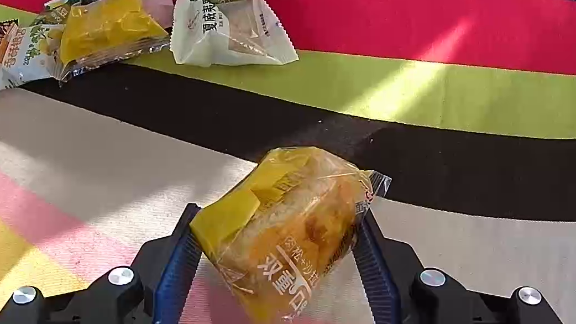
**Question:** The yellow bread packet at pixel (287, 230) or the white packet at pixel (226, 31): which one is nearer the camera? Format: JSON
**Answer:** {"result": "yellow bread packet"}

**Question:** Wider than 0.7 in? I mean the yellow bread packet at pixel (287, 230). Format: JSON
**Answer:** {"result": true}

